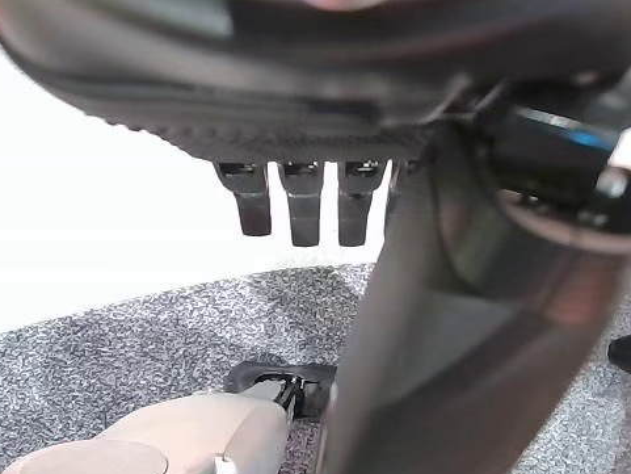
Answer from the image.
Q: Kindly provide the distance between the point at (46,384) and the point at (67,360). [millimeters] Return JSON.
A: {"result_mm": 32}
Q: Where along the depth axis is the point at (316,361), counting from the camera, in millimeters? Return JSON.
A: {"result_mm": 484}
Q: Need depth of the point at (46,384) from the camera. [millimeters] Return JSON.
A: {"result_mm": 458}
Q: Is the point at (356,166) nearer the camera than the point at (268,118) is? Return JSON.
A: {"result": false}
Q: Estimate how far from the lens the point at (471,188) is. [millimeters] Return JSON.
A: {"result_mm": 53}
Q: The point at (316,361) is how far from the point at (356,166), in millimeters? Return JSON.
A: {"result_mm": 395}
